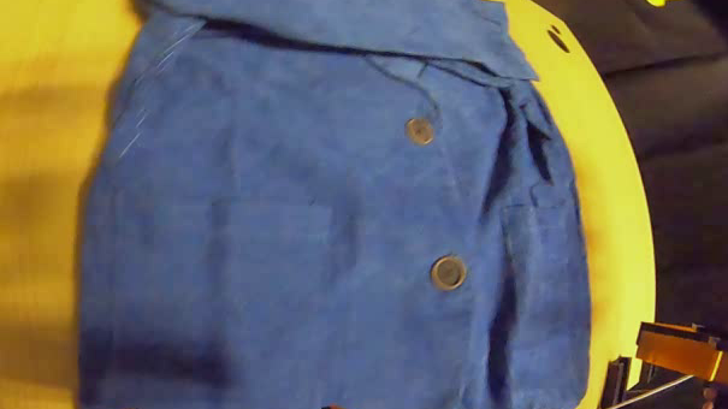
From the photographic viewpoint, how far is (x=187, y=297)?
169 millimetres

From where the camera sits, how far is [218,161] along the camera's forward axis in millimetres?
206

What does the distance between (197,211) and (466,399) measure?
23.7cm

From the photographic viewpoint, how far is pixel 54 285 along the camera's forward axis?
0.142m

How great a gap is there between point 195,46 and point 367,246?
0.589ft

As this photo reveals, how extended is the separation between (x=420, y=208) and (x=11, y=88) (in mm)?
281

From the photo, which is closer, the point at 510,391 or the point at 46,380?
the point at 46,380

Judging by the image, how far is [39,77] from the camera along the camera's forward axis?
16.5 cm

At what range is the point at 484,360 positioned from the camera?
10.54 inches

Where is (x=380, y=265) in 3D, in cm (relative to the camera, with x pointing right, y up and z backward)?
(1.1, -4.1, -23.5)

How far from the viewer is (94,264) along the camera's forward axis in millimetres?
155

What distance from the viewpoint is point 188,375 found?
159 mm

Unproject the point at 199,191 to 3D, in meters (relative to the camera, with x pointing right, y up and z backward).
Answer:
(-0.087, 0.010, -0.194)

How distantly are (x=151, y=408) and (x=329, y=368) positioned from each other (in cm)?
10.2

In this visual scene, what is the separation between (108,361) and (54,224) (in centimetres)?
8.9

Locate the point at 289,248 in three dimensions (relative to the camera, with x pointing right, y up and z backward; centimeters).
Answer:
(-4.1, -2.7, -20.8)

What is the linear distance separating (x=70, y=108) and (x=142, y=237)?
102 mm

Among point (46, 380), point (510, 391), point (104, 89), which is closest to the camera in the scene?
point (46, 380)

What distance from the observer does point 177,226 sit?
181mm

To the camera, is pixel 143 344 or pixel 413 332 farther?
pixel 413 332

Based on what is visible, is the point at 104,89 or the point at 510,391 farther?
the point at 510,391

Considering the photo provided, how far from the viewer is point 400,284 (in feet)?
0.780

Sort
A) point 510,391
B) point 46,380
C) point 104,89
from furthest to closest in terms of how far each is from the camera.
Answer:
point 510,391 → point 104,89 → point 46,380
